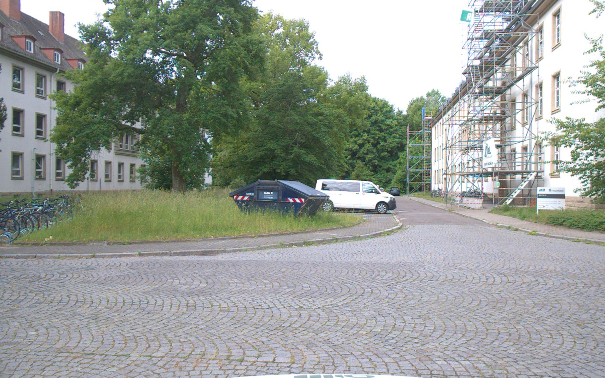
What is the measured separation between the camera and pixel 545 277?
8.50 metres

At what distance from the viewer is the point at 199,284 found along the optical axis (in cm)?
782

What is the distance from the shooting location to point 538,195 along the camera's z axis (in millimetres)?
24236

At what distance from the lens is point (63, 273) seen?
8884 millimetres

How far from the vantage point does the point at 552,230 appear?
751 inches

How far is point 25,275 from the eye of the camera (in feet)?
29.3

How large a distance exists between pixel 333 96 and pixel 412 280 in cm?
5335

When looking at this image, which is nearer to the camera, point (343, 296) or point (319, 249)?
point (343, 296)

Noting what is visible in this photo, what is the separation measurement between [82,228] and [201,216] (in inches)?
154

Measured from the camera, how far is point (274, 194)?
18847mm

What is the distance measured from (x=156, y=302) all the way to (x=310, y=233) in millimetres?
10705

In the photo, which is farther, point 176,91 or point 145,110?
point 145,110

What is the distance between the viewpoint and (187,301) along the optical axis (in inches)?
261

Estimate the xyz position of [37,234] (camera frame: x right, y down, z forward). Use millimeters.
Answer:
(-7595, 1308, 14320)

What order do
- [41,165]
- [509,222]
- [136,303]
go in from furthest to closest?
[41,165]
[509,222]
[136,303]

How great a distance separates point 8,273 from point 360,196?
24.1 meters

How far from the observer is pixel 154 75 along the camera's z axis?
38941mm

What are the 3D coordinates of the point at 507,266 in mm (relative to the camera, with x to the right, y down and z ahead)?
(3780, 1445, 9609)

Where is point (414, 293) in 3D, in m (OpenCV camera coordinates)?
(1.54, 1.48, 7.33)

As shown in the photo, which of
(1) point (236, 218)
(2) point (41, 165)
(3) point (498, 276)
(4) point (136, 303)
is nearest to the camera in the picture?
(4) point (136, 303)

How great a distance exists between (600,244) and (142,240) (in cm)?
1349

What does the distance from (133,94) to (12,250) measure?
2611 centimetres

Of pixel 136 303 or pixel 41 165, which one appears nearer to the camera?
pixel 136 303
